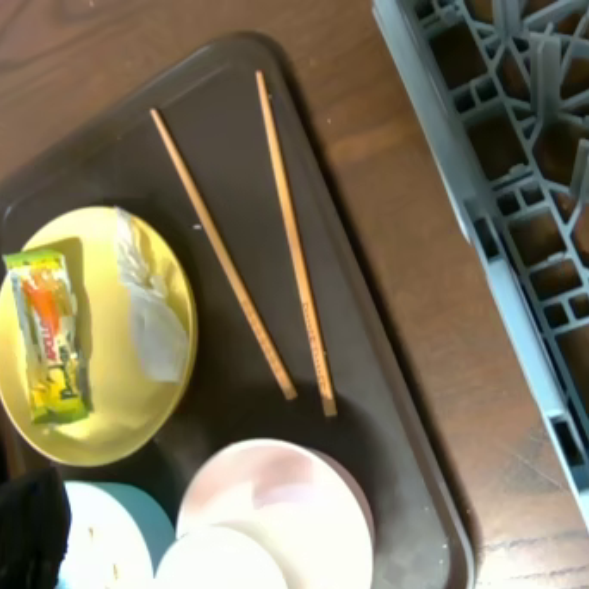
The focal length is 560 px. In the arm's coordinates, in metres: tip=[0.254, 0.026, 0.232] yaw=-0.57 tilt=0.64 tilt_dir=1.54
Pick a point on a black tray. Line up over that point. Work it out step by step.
Black tray: at (105, 169)
Going straight down, the gripper lands at: (485, 414)
Offset right in the picture ≈ -0.278 m
Offset up in the picture ≈ 0.177 m
Picture right, in the arm's axes = (cos(yaw), sin(yaw)) = (cos(-0.57), sin(-0.57)) = (0.842, -0.540)
Picture up, in the arm's axes = (-sin(yaw), cos(yaw)) = (0.540, 0.842)
Move = offset right * picture right + offset up * picture up = -0.278 * (0.842, -0.540) + 0.177 * (0.540, 0.842) = (-0.138, 0.299) m
Goal = tip + move = (0.254, 0.026) + (-0.138, 0.299) = (0.116, 0.325) m
Distance to move = sqrt((-0.138)^2 + 0.299^2) = 0.329 m
Already lined up (within 0.02 m)? 0.329 >= 0.02, so no
